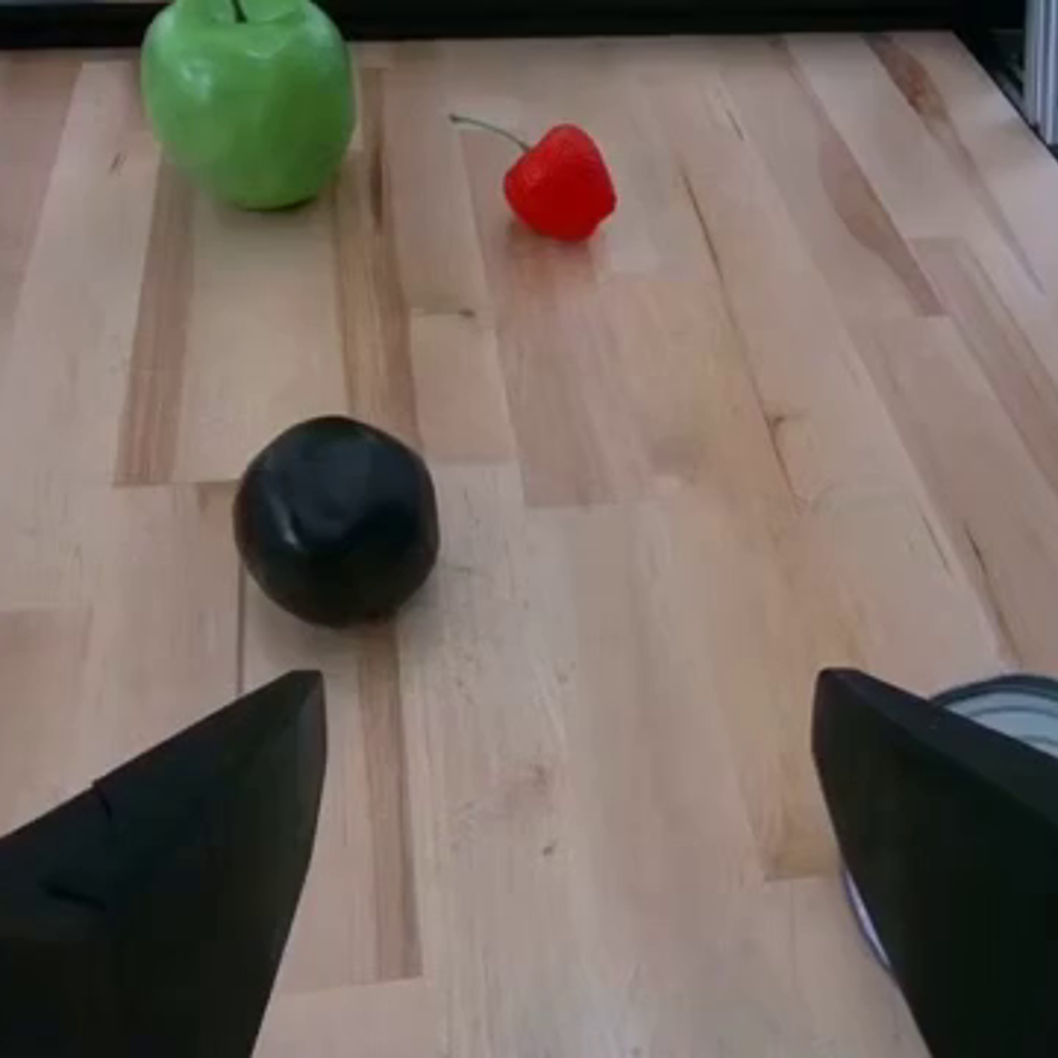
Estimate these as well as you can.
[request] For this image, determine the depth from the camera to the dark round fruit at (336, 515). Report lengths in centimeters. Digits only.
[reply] 24.5
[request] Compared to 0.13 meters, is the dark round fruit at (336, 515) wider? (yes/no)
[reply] No.
